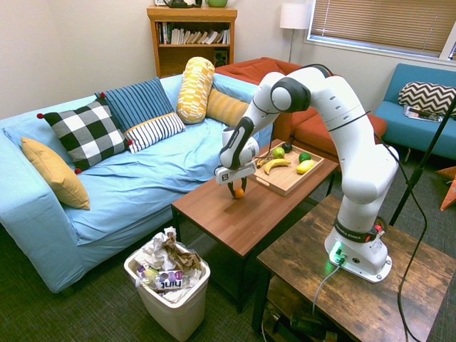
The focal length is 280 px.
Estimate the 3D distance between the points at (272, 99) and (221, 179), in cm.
48.3
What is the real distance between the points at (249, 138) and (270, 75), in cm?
23.3
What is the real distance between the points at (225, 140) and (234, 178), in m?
0.202
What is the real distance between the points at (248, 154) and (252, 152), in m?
0.026
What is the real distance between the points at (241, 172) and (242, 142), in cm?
30.0
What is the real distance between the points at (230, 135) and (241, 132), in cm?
16.4
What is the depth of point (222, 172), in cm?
127.6
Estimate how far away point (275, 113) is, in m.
0.983
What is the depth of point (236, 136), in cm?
105.2
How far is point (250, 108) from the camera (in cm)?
100.5
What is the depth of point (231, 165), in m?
1.118
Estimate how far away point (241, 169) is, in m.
1.317
